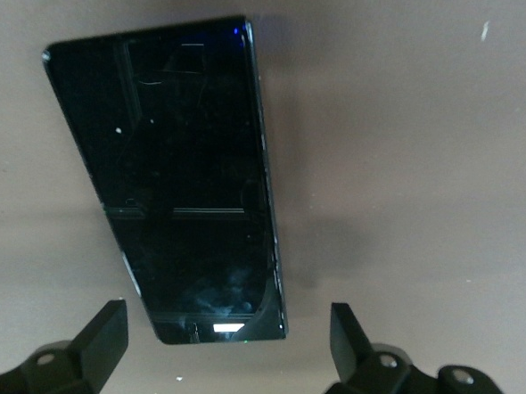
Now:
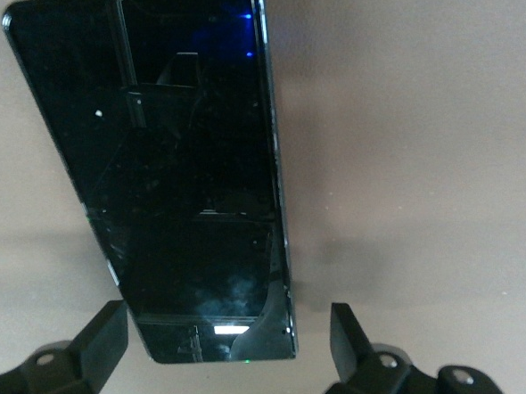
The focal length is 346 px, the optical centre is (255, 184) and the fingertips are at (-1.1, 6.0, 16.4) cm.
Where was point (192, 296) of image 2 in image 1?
[195, 283]
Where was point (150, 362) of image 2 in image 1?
[157, 342]
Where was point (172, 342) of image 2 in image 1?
[178, 323]
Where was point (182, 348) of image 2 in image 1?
[186, 328]
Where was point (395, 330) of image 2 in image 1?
[382, 305]
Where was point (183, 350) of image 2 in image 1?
[187, 331]
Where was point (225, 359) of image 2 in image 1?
[224, 340]
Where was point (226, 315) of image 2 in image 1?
[225, 300]
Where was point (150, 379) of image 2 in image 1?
[157, 359]
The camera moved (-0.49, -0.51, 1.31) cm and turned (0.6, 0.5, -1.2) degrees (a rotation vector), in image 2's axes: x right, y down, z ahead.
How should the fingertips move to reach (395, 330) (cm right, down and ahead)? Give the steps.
Match in image 1: (382, 305)
Lens distortion: small
Corrected for the turn = (382, 305) rotated by (-0.6, -0.5, 1.2) degrees = (376, 311)
Disparity in x = 376 - 395 = -19 px
Pixels from centre = 376 - 255 = 121 px
Depth = (focal length * move right - pixels from centre * move ahead) / disparity = (346 * (-0.49) - 121 * 1.31) / (-19) = (-169.54 - 158.51) / (-19) = -328.05 / (-19) = 17.3 cm
Right of the camera = (x - centre x) * depth / focal length = (395 - 255) * 17.3 / 346 = 7.0 cm
Down from the camera = (y - centre y) * depth / focal length = (330 - 184) * 17.3 / 346 = 7.3 cm
Offset = (right, down, depth) - fingertips = (7.0, 7.3, 17.3) - (-1.1, 6.0, 16.4) = (8.1, 1.3, 0.9) cm
Would the fingertips close on that exact spot? no
